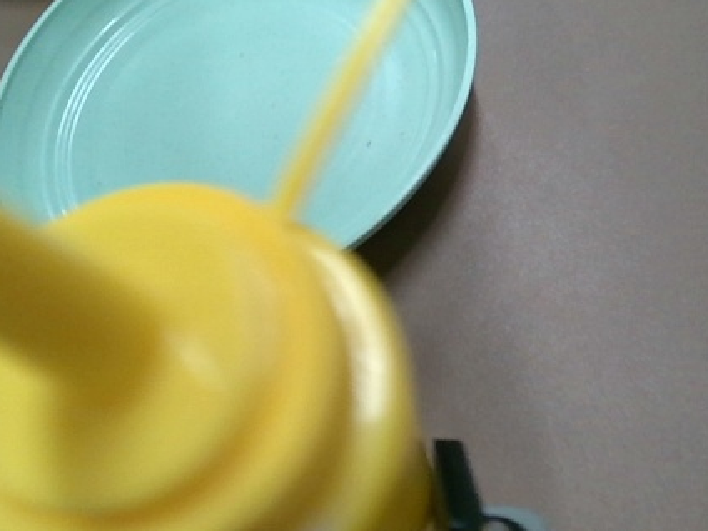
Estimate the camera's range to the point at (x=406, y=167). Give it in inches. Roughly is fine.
Roughly 9 in

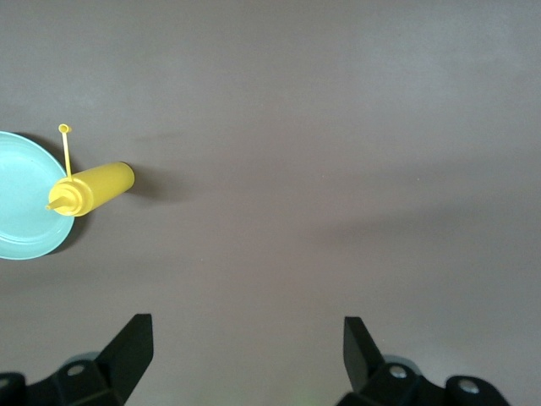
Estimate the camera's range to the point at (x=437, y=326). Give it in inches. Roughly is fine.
Roughly 24 in

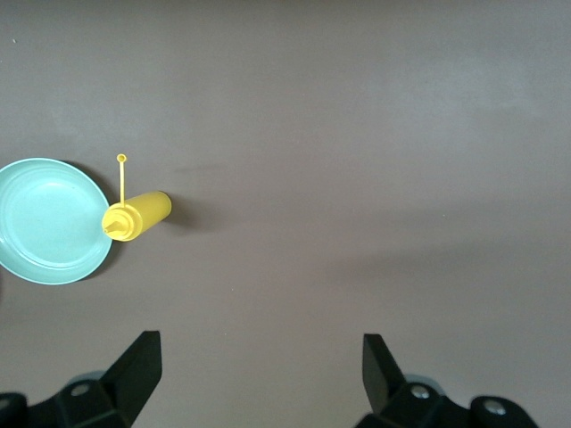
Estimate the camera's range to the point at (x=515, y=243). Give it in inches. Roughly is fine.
Roughly 24 in

